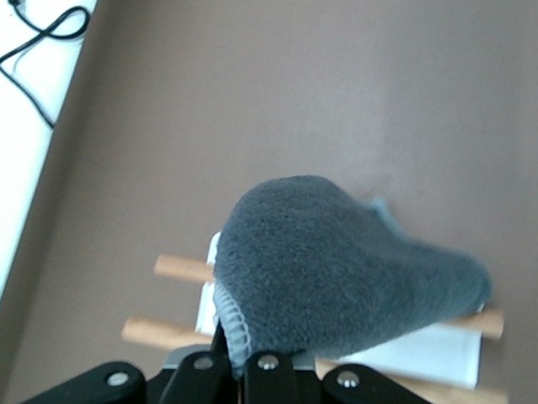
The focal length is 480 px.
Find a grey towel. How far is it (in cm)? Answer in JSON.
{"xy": [321, 274], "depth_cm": 15.2}
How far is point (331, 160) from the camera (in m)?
0.44
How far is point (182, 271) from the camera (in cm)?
34.8
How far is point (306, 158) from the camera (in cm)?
44.5
